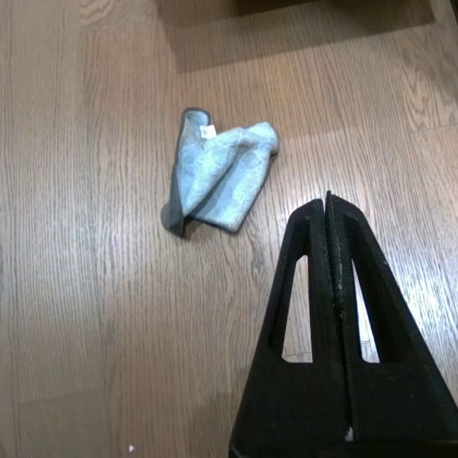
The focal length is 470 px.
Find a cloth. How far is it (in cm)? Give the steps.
Location: (222, 160)
Edges: (174, 168), (260, 187)
Size in the image = √((260 - 174)² + (187 - 168)²) = 88 px
True size ≈ 12.6 cm
Depth = focal length × true size / size in the image = 470 × 12.6 / 88 = 67.3 cm
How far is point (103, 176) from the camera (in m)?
0.735
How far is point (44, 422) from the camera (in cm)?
64.6
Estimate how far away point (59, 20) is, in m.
0.824
